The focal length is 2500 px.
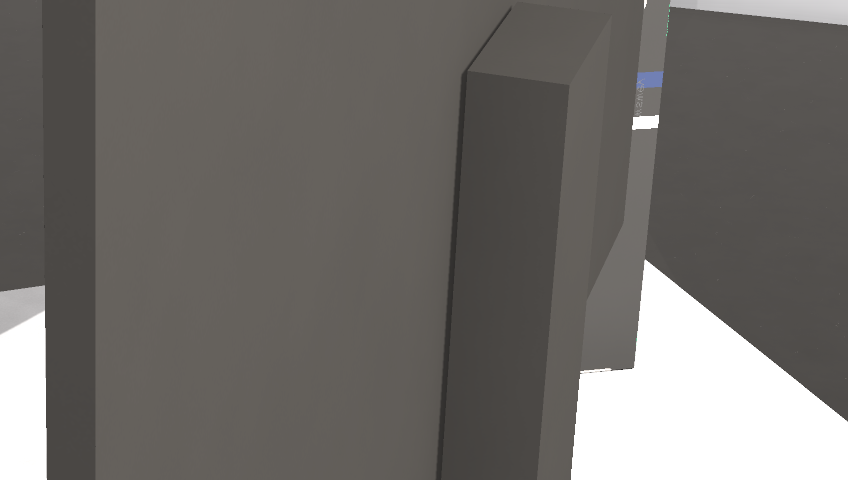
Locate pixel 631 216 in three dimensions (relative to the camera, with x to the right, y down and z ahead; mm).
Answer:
(87, -10, 1046)

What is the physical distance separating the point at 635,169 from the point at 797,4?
338.7 cm

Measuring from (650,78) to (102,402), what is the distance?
0.664 metres

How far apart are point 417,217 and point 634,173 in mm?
470

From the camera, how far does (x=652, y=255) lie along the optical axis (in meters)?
3.424

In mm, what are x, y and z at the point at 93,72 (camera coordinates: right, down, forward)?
(-47, -24, 354)

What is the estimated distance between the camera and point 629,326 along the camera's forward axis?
106.8 centimetres

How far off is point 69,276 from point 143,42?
0.037 metres

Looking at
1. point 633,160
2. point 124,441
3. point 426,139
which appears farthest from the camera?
point 633,160

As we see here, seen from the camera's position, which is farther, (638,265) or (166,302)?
(638,265)

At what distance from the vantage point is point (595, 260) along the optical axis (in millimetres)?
870

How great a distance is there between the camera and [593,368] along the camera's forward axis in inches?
42.18

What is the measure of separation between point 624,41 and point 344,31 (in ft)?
1.255

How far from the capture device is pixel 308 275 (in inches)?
19.20

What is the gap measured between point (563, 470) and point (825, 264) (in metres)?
2.792

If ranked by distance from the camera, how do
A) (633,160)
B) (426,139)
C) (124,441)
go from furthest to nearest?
1. (633,160)
2. (426,139)
3. (124,441)

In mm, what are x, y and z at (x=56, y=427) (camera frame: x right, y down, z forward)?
(-56, 28, 379)

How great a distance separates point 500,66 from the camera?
60.3 centimetres

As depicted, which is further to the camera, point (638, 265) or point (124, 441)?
point (638, 265)

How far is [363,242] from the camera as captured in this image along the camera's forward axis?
52.8cm

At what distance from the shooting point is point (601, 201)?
2.831 ft

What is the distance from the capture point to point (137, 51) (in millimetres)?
370
